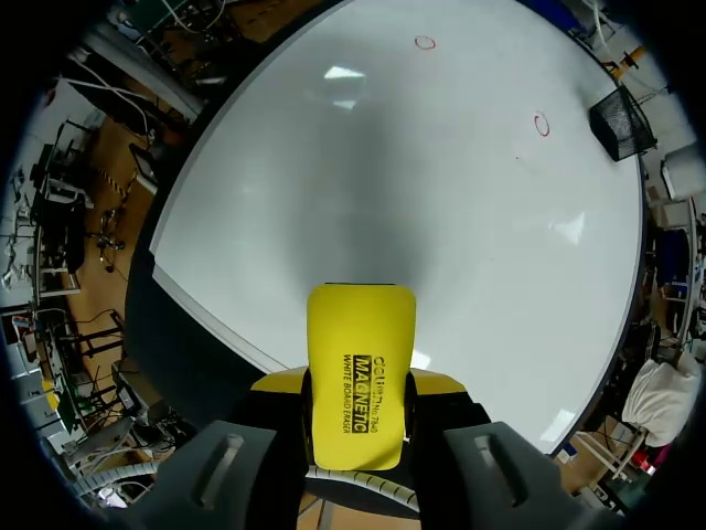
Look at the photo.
<question>90 mm — is the point at column 329, row 167 closer than that to the camera?</question>
<answer>no</answer>
<question>distance from camera to the point at column 461, row 114?</question>
<answer>around 165 mm</answer>
<question>What depth would a depth sensor at the camera report for the point at column 324, row 122?</question>
<answer>around 173 mm</answer>
<question>How much distance separates the camera from the point at column 182, row 396?</question>
<answer>around 188 mm</answer>
<question>camera to the point at column 493, row 383 distance pls</question>
<answer>around 168 mm</answer>
<question>At what distance from the camera does the point at column 469, row 222 appear?</question>
<answer>around 168 mm</answer>
<question>Can you measure the point at column 493, row 383 to the point at column 461, row 114?</question>
<answer>around 250 mm</answer>
